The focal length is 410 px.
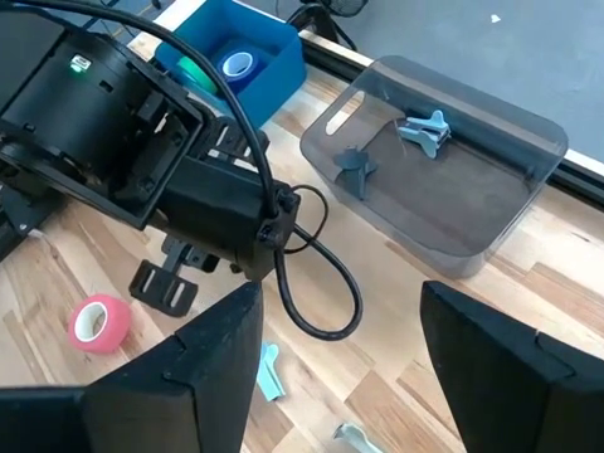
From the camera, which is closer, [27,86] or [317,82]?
[27,86]

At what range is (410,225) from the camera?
40.5 centimetres

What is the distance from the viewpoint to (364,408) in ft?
1.138

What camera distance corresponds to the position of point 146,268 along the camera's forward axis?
35.7 cm

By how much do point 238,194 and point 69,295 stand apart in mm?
390

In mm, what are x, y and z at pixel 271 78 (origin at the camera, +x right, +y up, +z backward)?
(-36, 177, -491)

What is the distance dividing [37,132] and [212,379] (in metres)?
0.179

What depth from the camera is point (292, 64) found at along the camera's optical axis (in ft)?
1.649

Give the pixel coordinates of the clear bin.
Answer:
[452, 164]

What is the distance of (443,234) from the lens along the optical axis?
1.280 ft

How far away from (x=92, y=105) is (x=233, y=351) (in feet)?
0.577

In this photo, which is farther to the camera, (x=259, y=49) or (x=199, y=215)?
(x=259, y=49)

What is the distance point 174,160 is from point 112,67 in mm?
55

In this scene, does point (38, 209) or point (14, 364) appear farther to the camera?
point (38, 209)

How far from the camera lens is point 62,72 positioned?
19.7 cm

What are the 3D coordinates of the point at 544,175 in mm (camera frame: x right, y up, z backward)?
(192, 40, -320)

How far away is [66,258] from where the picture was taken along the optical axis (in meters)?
0.536

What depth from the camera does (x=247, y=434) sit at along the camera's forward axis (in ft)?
1.209
